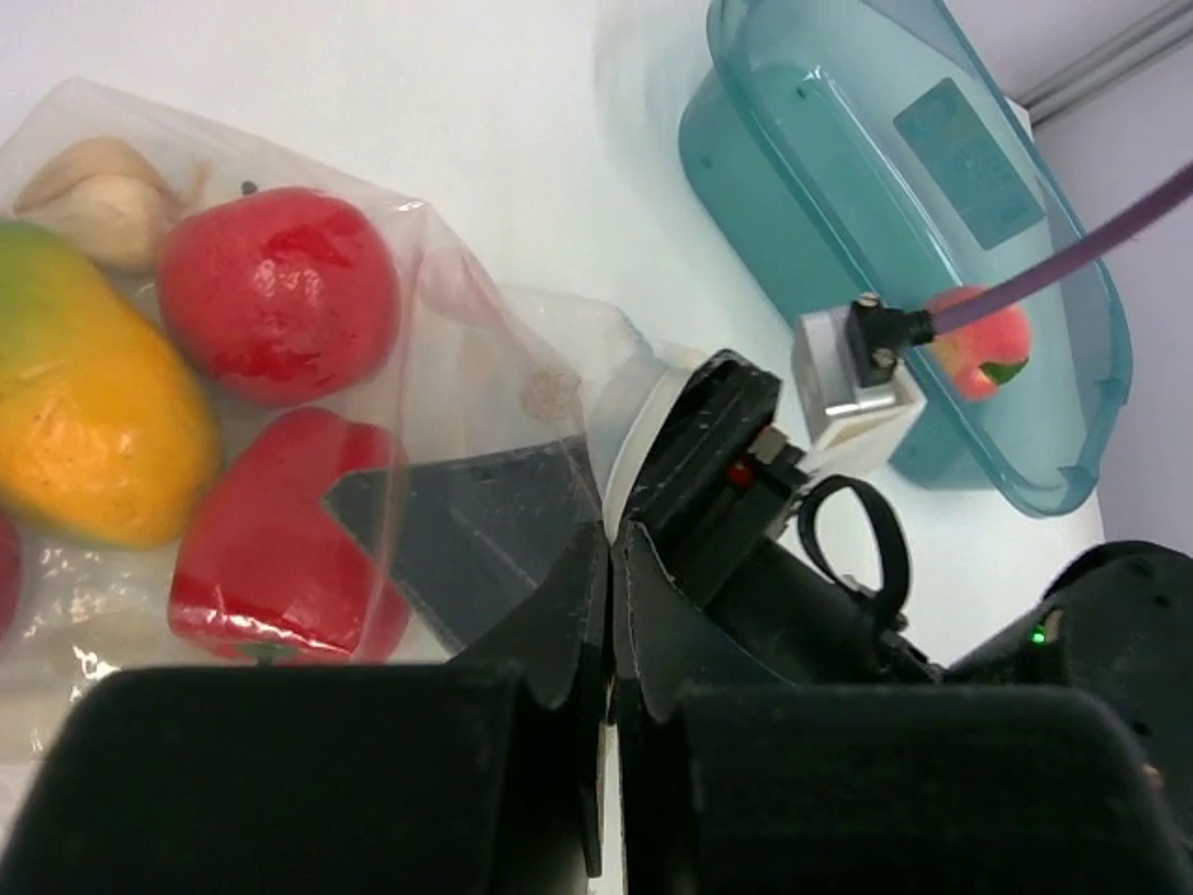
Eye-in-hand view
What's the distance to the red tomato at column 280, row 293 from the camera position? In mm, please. Roughly 221 mm
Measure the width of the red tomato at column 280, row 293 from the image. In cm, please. Roughly 7.5 cm
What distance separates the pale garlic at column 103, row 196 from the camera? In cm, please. Roughly 22.4 cm
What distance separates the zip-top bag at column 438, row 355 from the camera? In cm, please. Roughly 30.0 cm
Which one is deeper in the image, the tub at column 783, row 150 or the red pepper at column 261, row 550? The tub
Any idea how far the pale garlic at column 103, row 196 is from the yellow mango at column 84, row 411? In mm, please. Roughly 79 mm
